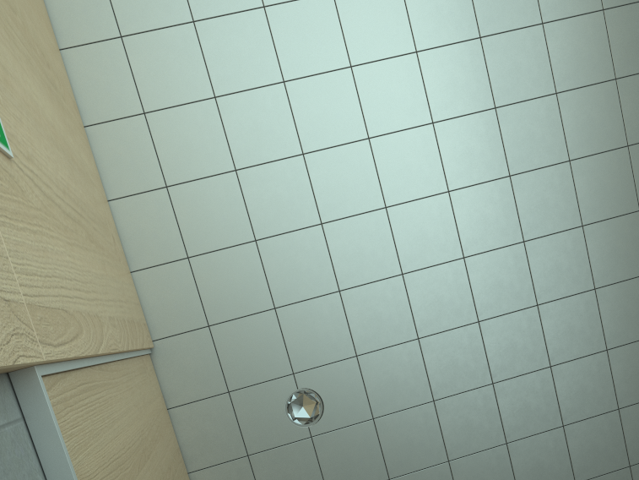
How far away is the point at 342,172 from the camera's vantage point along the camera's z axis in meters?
3.61

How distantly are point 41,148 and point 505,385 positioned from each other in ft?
7.90

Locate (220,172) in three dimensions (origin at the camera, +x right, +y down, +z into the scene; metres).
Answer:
(-0.45, -0.29, 3.54)

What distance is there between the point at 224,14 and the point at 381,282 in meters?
1.36

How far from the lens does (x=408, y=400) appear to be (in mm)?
3506

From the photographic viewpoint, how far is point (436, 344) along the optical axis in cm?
356

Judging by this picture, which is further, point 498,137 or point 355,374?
point 498,137

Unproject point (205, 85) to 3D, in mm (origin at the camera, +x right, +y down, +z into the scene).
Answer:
(-505, -656, 3577)

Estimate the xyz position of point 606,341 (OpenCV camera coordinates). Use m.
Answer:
(1.49, 0.51, 3.67)

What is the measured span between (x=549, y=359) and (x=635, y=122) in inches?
49.2

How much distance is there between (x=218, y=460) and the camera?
3356mm

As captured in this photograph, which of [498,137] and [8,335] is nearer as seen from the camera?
[8,335]

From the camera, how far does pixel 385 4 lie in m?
3.73

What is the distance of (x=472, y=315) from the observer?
3.60m

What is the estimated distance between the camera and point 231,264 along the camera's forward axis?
11.4ft

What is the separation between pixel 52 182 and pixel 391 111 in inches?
75.0

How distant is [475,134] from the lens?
12.2ft

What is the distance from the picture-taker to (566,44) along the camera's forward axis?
383 cm

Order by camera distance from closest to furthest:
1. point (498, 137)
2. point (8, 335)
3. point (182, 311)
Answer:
point (8, 335) → point (182, 311) → point (498, 137)

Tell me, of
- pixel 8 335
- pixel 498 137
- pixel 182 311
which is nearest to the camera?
pixel 8 335

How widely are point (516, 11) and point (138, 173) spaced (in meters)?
1.94

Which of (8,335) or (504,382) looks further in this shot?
(504,382)

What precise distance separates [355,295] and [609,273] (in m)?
1.33
